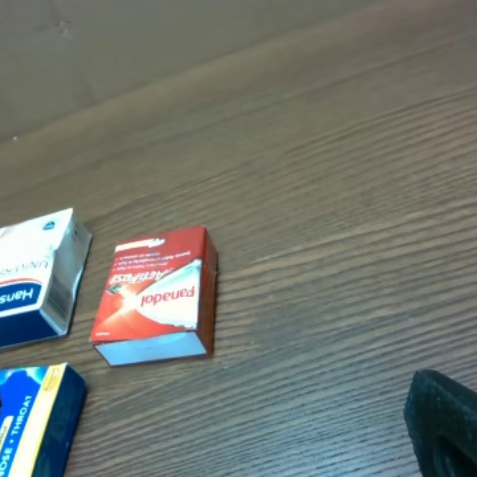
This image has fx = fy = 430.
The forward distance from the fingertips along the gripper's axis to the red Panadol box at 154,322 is 14 centimeters.
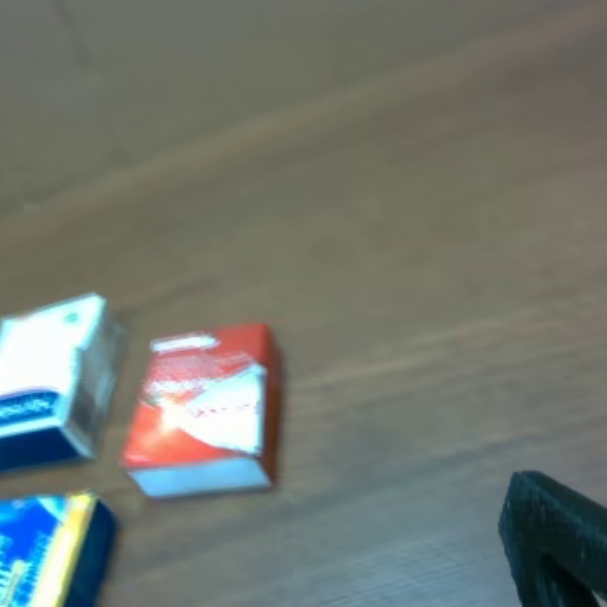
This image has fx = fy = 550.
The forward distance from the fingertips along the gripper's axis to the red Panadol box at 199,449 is 13 centimeters.
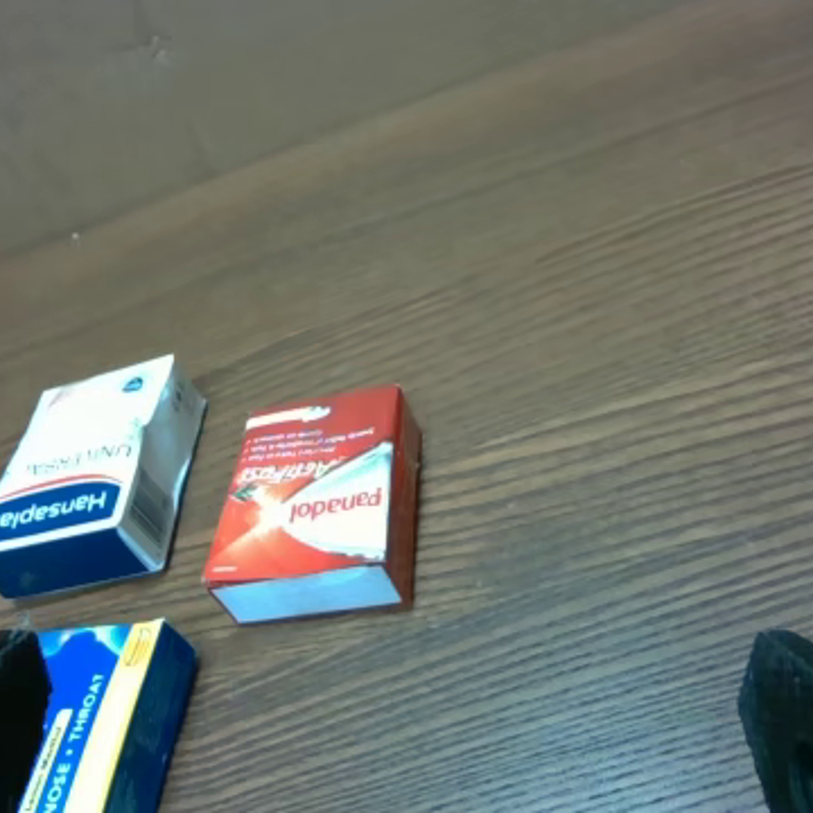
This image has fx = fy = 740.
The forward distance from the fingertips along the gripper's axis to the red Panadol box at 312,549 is 14 centimeters.
